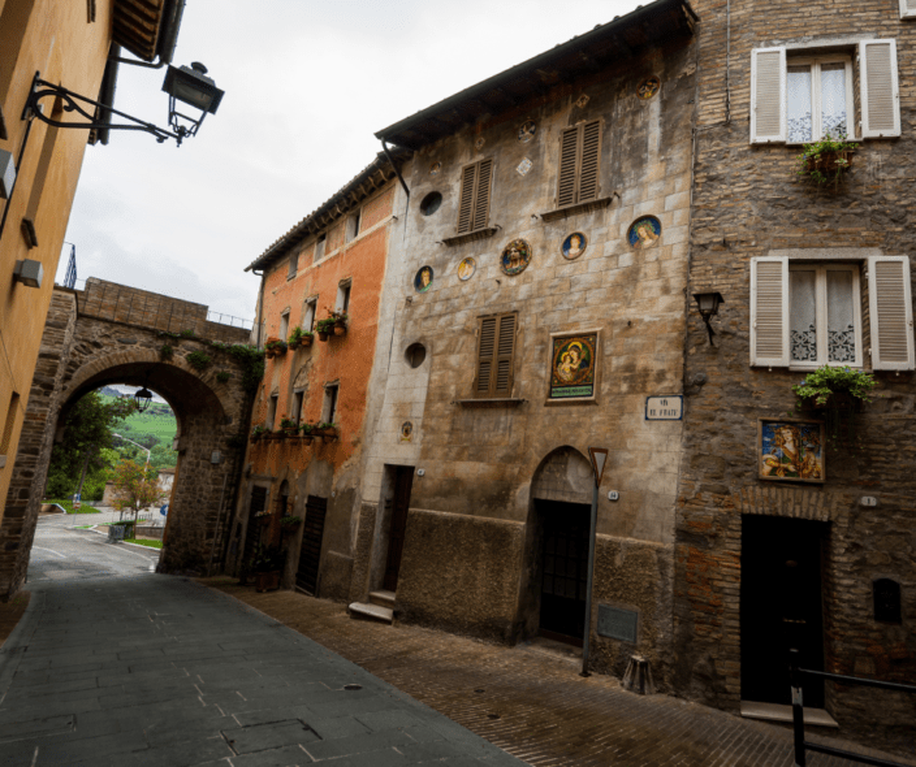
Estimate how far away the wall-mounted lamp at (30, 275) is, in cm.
522.7
